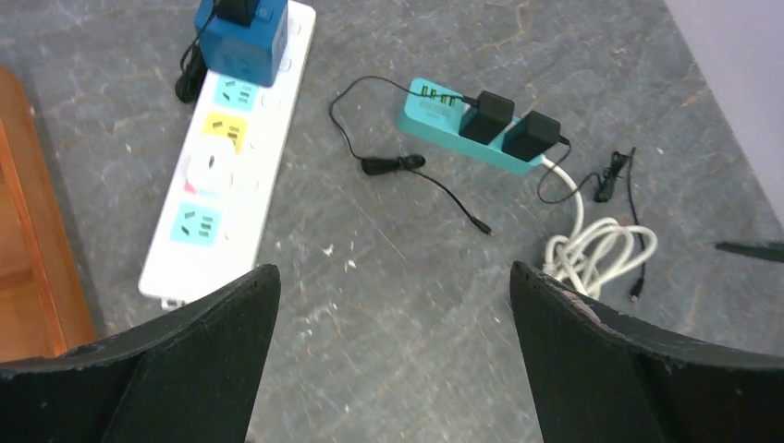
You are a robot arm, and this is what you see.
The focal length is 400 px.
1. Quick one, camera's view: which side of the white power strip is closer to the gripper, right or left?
Right.
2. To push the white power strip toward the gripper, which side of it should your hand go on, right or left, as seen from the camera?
Left.
